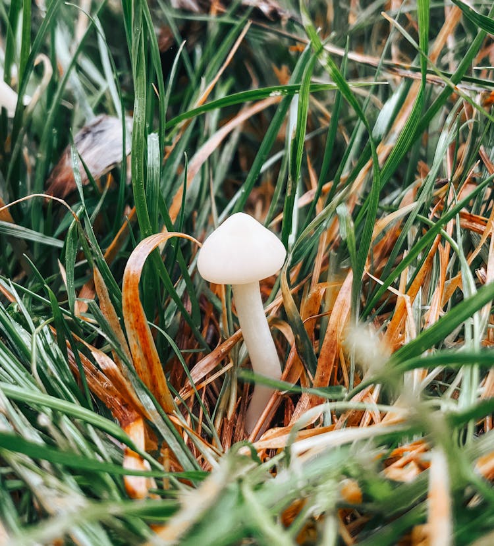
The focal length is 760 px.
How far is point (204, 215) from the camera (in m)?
0.22
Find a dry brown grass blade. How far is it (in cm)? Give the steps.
Pixel: (140, 321)
Edge pixels: (140, 242), (166, 412)
Apparent span = sqrt((166 - 140)**2 + (412 - 242)**2) = 172 px
Actual span ~ 3.7 cm
Distance = focal length * actual span / apparent span = 760 * 3.7 / 172 = 16.3 cm
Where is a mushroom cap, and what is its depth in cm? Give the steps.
Pixel: (240, 252)
Edge pixels: (197, 262), (282, 244)
Apparent span = sqrt((282 - 197)**2 + (262 - 244)**2) = 87 px
Actual span ~ 1.9 cm
Distance = focal length * actual span / apparent span = 760 * 1.9 / 87 = 16.6 cm
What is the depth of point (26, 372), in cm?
16.0
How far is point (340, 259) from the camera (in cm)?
19.0
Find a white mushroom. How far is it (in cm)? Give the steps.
Pixel: (244, 273)
Edge pixels: (234, 214), (252, 429)
Apparent span = sqrt((252 - 234)**2 + (429 - 214)**2) = 216 px
Actual span ~ 4.8 cm
Distance = focal length * actual span / apparent span = 760 * 4.8 / 216 = 16.9 cm
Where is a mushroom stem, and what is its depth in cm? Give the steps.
Pixel: (257, 346)
Edge pixels: (250, 283), (251, 431)
Apparent span = sqrt((251 - 250)**2 + (431 - 283)**2) = 148 px
Actual span ~ 3.5 cm
Distance = focal length * actual span / apparent span = 760 * 3.5 / 148 = 18.0 cm
